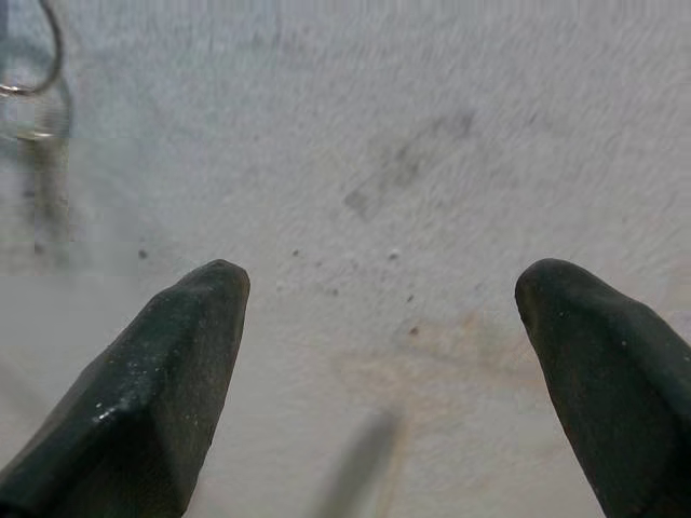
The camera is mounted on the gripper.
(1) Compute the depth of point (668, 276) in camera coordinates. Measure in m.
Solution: 0.123
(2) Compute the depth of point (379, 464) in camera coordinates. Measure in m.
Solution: 0.191
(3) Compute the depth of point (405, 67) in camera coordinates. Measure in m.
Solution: 0.110
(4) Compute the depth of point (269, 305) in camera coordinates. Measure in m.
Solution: 0.160
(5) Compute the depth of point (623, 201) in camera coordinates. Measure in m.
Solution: 0.116
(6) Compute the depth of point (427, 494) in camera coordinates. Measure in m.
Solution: 0.194
